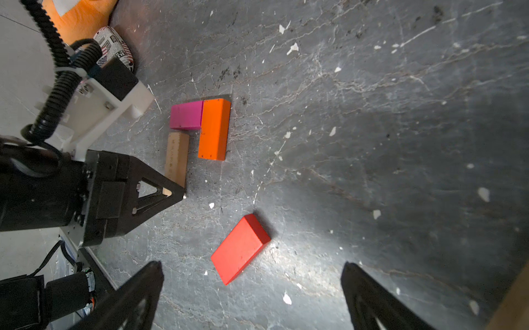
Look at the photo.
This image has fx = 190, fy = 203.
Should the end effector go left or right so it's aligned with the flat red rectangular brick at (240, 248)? left
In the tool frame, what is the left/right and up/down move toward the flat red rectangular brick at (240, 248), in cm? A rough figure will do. left by 1 / down by 5
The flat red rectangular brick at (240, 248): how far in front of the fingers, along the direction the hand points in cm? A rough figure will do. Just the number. 6
